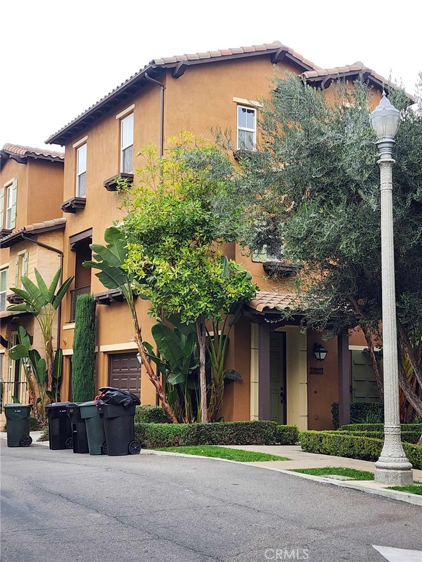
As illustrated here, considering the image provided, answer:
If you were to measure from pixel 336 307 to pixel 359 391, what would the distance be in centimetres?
736

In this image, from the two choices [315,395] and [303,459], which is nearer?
[303,459]

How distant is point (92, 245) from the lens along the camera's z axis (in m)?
17.2

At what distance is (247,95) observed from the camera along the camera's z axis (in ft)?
61.6

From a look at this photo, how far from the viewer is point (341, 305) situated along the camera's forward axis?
12.4m

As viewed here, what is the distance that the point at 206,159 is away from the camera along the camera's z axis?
1485 cm

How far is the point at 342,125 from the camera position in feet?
36.8

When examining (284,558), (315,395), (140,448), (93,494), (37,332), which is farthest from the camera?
(37,332)

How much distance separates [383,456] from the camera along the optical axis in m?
9.36

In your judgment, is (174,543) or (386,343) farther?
(386,343)

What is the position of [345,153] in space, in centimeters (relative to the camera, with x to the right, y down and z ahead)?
(208, -197, 1070)

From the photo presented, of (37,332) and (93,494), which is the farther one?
(37,332)

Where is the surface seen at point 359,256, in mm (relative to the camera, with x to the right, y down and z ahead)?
(2277, -384, 10617)

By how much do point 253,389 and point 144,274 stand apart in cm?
379

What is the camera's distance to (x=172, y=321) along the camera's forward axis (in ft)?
51.8

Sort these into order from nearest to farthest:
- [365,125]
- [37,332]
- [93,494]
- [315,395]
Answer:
[93,494], [365,125], [315,395], [37,332]

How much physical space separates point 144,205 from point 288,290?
3.78 metres

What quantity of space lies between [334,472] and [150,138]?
10.8 m

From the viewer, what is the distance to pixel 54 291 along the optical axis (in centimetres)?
2186

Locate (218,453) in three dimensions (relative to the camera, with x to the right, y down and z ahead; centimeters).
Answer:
(14, 311, 1246)

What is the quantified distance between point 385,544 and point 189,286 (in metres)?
8.87

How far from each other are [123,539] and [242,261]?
10920mm

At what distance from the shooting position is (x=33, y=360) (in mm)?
21734
